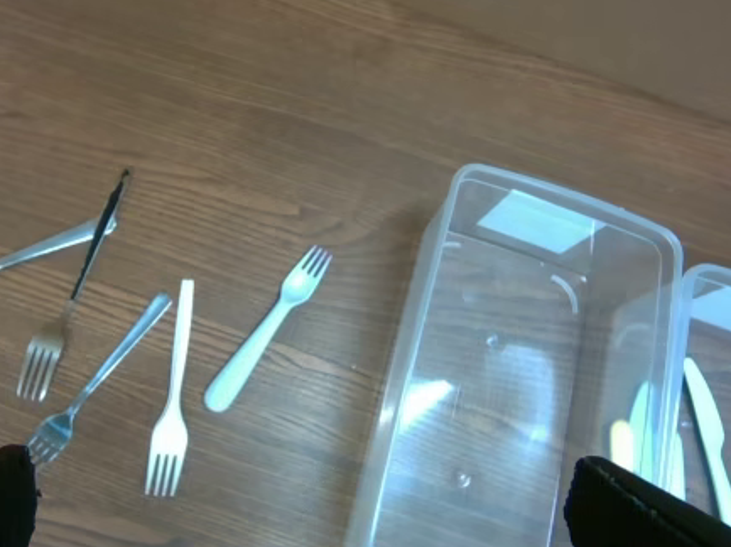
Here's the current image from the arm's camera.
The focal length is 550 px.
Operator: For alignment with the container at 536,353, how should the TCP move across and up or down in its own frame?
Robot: 20.3 cm to the right, 19.7 cm down.
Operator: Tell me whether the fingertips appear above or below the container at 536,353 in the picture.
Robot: Below.
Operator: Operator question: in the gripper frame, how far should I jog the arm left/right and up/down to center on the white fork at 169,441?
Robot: 10.3 cm to the left, 22.4 cm down.
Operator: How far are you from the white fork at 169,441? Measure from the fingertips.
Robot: 35.2 cm.
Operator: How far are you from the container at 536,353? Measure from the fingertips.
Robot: 43.6 cm.
